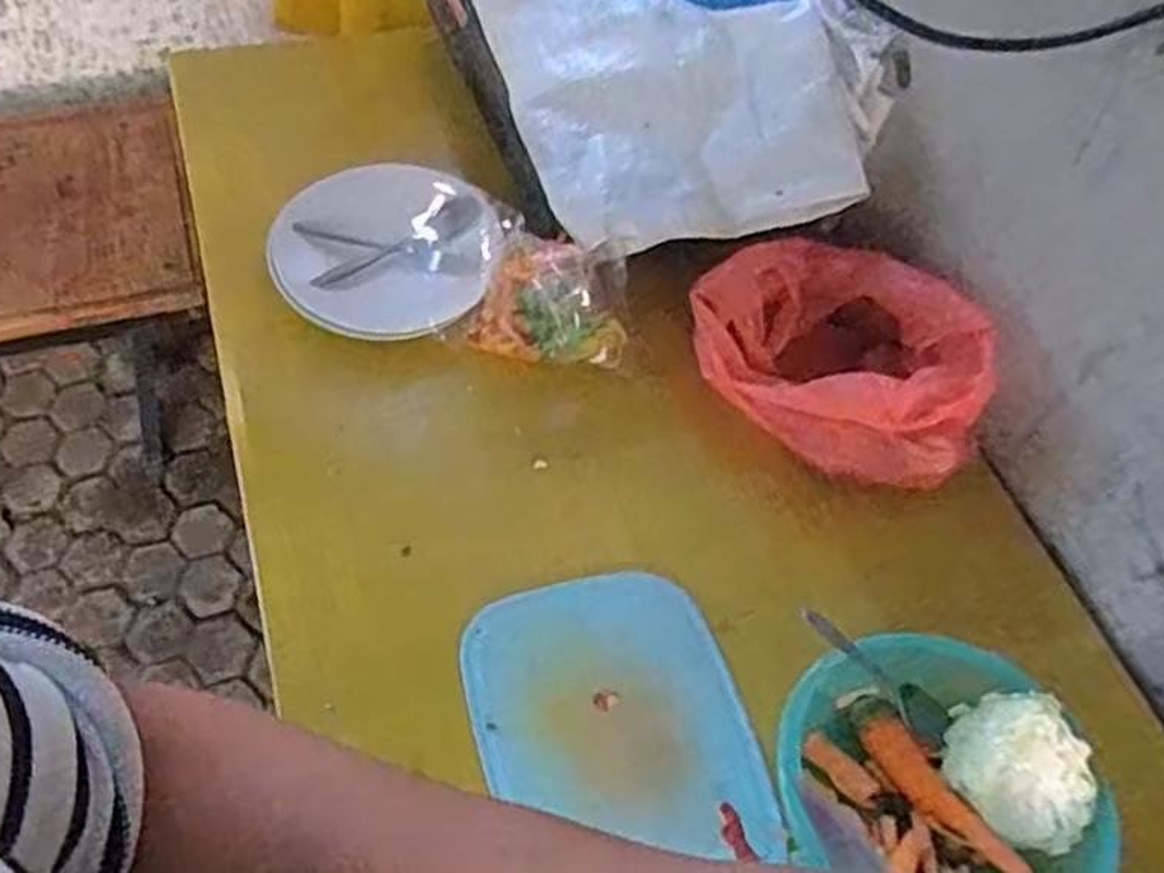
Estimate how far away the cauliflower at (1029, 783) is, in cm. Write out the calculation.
Opposite edges: (1024, 691), (1024, 851)
Physical size ≈ 9.9 cm
Size in pixels = 851 - 691 = 160 px
Focal length ≈ 980 px
Distance = focal length * physical size / size in pixels = 980 * 9.9 / 160 = 60.6 cm
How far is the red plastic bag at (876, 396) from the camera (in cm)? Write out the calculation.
Opposite edges: (695, 357), (996, 357)
Physical size ≈ 24.5 cm
Size in pixels = 996 - 695 = 301 px
Distance = focal length * physical size / size in pixels = 980 * 24.5 / 301 = 79.8 cm
